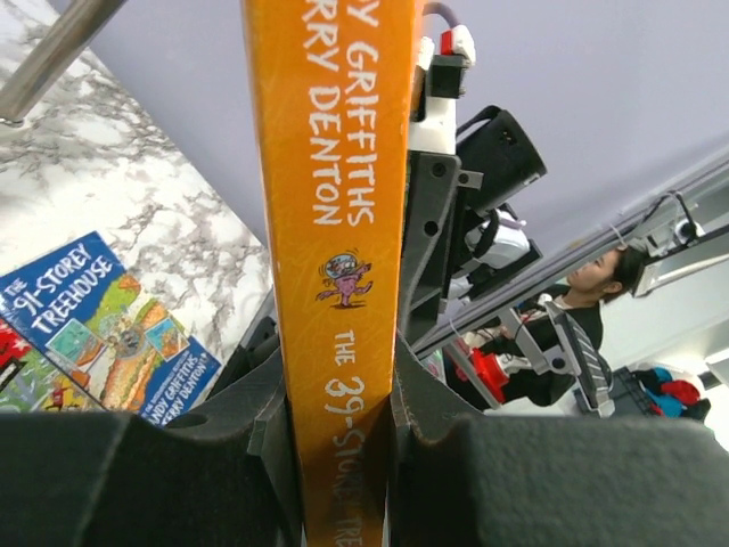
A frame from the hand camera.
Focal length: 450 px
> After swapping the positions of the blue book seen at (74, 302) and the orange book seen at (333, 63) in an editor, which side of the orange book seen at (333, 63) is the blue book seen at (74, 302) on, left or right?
Right
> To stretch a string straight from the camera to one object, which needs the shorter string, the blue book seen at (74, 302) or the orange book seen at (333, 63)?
The orange book
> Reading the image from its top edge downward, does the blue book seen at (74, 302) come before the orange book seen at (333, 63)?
No
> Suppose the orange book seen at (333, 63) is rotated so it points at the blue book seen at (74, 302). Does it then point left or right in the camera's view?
Left
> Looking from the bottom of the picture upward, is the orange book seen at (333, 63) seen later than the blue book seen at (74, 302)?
Yes
